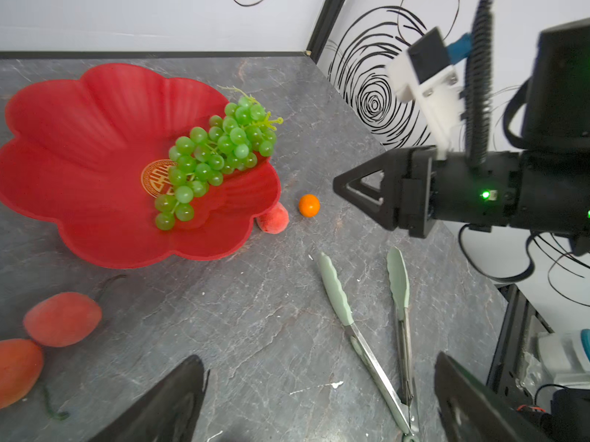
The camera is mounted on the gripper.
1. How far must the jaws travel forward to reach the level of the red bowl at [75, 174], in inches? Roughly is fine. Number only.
8
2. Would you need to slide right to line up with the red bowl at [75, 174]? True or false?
False.
